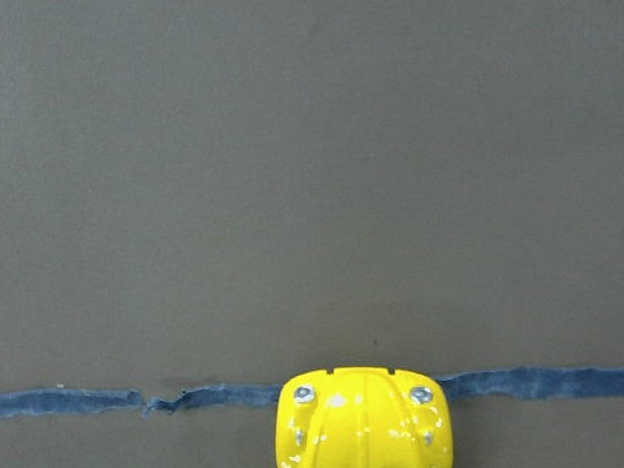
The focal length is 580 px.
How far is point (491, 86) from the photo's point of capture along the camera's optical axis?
0.17m

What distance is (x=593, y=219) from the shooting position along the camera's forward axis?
16.8cm

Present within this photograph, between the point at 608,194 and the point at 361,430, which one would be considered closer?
the point at 361,430

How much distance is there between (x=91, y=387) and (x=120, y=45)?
10.5 cm

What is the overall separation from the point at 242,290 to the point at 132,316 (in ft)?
0.12

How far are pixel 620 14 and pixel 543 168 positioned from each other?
4.8 centimetres

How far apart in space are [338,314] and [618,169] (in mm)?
90

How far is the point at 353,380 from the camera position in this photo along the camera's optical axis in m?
0.14

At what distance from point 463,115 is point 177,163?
8.6 cm

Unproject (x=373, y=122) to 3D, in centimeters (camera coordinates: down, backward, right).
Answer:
(-3.3, -17.1, 1.8)

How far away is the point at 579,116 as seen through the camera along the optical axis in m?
0.17

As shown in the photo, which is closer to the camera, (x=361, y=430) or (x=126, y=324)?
(x=361, y=430)

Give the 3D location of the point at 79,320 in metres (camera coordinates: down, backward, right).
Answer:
(0.027, -0.178, -0.072)

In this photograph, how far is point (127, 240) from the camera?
177 mm

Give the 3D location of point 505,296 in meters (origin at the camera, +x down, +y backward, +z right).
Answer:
(0.018, -0.169, 0.056)

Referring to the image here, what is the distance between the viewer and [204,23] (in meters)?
0.17

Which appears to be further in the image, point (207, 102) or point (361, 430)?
point (207, 102)

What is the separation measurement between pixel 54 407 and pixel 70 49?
111 millimetres

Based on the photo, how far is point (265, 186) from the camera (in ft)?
0.57

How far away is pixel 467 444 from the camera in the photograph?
0.17 meters

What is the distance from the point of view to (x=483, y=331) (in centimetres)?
17.0
